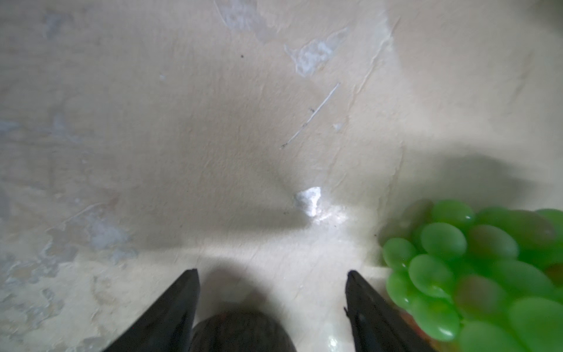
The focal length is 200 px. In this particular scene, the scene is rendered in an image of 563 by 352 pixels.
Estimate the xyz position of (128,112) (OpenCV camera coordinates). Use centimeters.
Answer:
(-6.5, -2.5, 9.0)

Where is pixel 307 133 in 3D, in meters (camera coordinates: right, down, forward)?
(0.019, -0.019, 0.104)

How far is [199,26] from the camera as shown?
85mm

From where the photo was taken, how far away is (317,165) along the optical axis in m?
0.11

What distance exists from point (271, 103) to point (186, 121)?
42 millimetres

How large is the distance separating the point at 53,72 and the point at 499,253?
209 millimetres

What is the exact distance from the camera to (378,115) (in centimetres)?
10.6

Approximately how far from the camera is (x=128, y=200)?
101 mm

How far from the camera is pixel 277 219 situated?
11.5 cm

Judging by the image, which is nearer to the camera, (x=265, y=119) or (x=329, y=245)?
(x=265, y=119)

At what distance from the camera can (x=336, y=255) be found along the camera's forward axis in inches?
5.01

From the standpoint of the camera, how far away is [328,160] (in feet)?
0.36

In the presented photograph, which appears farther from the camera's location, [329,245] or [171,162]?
[329,245]

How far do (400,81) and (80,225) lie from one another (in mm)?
180

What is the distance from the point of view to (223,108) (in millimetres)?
95

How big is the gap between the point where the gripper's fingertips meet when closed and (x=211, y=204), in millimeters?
48

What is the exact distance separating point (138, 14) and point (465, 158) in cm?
18.6

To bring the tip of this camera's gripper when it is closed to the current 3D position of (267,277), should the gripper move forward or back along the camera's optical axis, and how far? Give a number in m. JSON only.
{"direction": "forward", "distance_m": 0.031}

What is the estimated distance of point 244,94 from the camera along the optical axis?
0.311 feet

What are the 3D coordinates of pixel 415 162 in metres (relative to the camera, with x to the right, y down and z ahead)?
(0.086, -0.005, 0.117)

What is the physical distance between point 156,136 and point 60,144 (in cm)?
4.2

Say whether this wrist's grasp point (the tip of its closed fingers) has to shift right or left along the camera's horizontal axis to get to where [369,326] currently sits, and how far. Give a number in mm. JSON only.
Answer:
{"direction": "right", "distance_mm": 38}

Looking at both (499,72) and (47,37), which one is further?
(499,72)

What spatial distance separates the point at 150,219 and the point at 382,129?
0.438 feet

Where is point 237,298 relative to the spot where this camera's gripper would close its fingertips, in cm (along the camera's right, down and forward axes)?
(-2.1, 2.6, 3.2)
